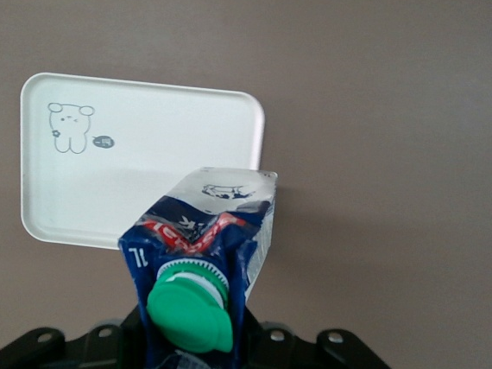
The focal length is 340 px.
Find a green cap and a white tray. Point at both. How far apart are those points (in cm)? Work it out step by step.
Green cap: pixel (187, 296), depth ≈ 11.2 cm
White tray: pixel (97, 166), depth ≈ 44.4 cm
Gap across the image ≈ 16.2 cm
Depth gap = 44.4 - 11.2 = 33.2 cm
Straight-line distance = √(gap across the image² + depth gap²) = √(16.2² + 33.2²) = 36.9 cm
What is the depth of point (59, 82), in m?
0.43
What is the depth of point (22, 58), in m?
0.42
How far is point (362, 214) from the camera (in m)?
0.45
